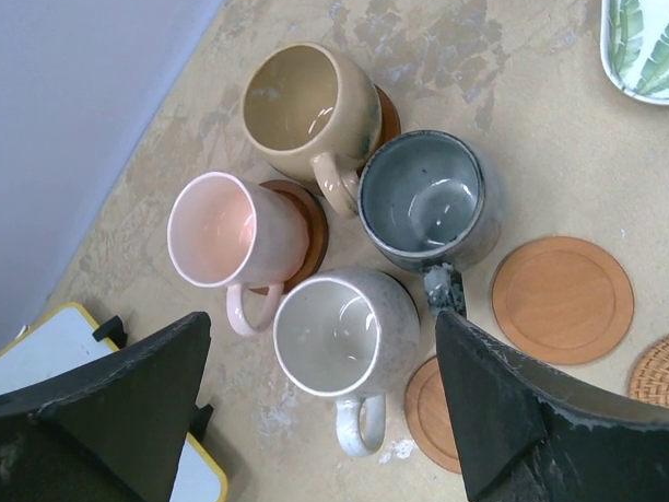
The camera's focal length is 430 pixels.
What's farther from the viewpoint: the spot at column 116, row 158 or the spot at column 489, row 163?
Options: the spot at column 489, row 163 | the spot at column 116, row 158
-> the spot at column 116, row 158
How far does the camera sit from the spot at column 142, row 229?
Options: 20 inches | 40 inches
-> 20 inches
Which of these is closer to the viewer: the spot at column 105, row 242 or the spot at column 565, row 480?
Options: the spot at column 565, row 480 | the spot at column 105, row 242
-> the spot at column 565, row 480
what's the real distance the spot at column 116, row 158 to the spot at column 565, row 480
Options: 10 inches | 15 inches | 23 inches
-> 23 inches
Report the depth value at the spot at column 220, row 73.
Options: 76 inches | 37 inches | 18 inches | 155 inches
-> 18 inches
depth from camera for the spot at column 112, row 140
Options: 10 inches | 43 inches | 5 inches | 20 inches
-> 20 inches
